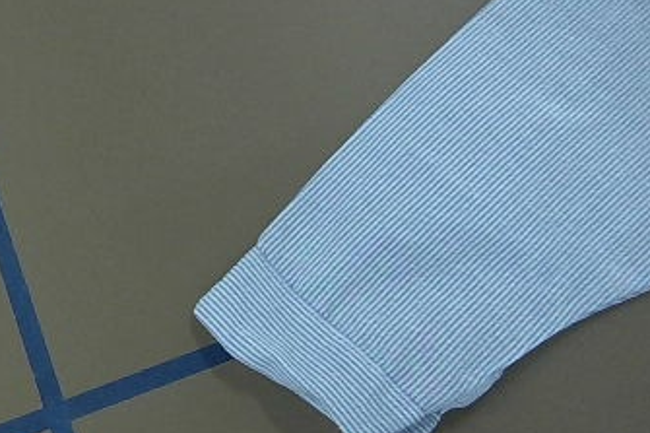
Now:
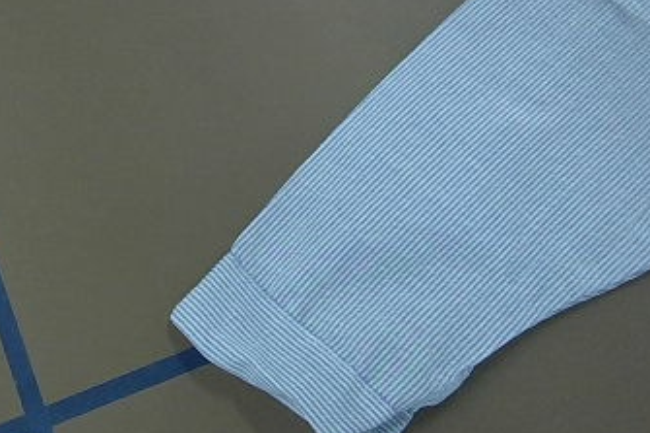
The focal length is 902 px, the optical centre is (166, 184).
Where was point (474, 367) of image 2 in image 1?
[505, 370]
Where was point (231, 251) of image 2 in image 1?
[257, 245]
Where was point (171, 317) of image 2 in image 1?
[195, 312]
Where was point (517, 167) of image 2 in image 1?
[551, 165]
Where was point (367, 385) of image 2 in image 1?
[396, 385]
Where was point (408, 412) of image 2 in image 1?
[437, 414]
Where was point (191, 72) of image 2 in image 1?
[217, 60]
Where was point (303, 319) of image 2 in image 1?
[330, 316]
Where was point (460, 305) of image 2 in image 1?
[492, 305]
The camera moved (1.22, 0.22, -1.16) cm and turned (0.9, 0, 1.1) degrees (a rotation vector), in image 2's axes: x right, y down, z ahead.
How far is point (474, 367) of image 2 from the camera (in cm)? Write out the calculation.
Same point in image 1: (505, 370)
Lens distortion: small
Without the rotation = (505, 370) rotated by (-0.9, 0, -1.1) degrees = (510, 378)
Parallax in x = 510 − 474 = 36 px
Pixels from centre = 510 − 166 = 344 px
Depth = (focal length × move right − pixels from centre × move ahead) / parallax = (902 × 1.22 − 344 × (-1.16)) / 36 = (1100.44 − (-399.04)) / 36 = 1499.48 / 36 = 41.7 cm
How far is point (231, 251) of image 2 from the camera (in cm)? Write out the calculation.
Same point in image 1: (257, 245)
Lens distortion: small
Without the rotation = (257, 245) rotated by (-0.9, 0, -1.1) degrees = (258, 257)
Parallax in x = 258 − 231 = 27 px
Pixels from centre = 258 − 166 = 92 px
Depth = (focal length × move right − pixels from centre × move ahead) / parallax = (902 × 1.22 − 92 × (-1.16)) / 27 = (1100.44 − (-106.72)) / 27 = 1207.16 / 27 = 44.7 cm
